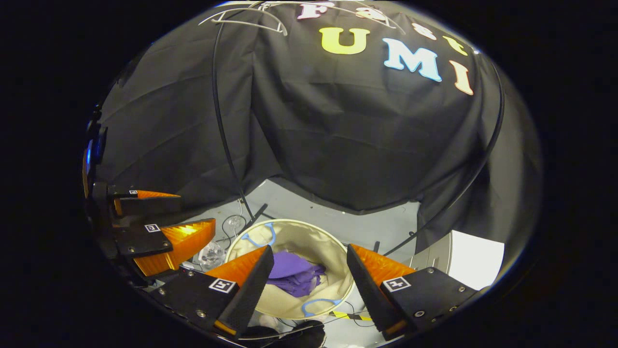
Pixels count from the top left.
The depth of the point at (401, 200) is 105.3 cm.
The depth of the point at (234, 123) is 86.8 cm.
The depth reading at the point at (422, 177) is 86.0 cm.
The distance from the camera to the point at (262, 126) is 98.5 cm.
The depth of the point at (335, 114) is 77.9 cm.
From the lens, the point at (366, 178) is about 95.8 cm away.
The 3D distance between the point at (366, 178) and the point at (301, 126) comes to 55.2 cm.
